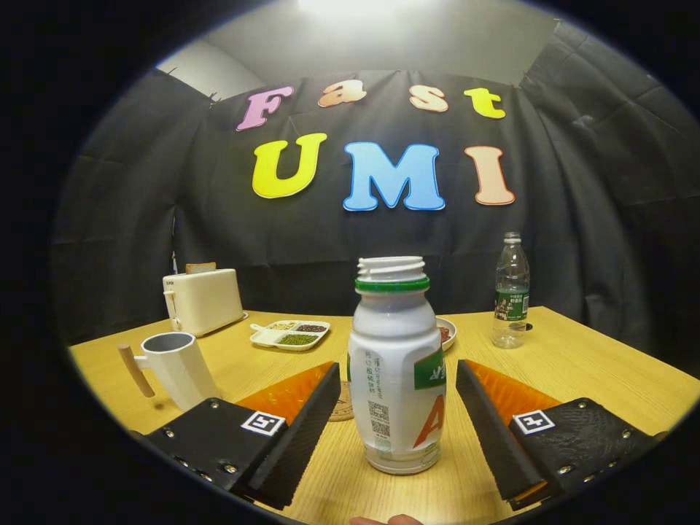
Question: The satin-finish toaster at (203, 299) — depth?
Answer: 48.2 cm.

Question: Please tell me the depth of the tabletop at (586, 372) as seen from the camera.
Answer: 17.2 cm.

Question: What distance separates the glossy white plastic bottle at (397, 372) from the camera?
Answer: 9.6 cm.

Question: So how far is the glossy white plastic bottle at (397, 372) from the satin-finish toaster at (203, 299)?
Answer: 53.7 cm.

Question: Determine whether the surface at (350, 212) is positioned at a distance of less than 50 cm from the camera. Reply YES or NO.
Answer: NO.

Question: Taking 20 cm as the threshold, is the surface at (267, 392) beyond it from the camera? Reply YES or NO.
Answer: NO.

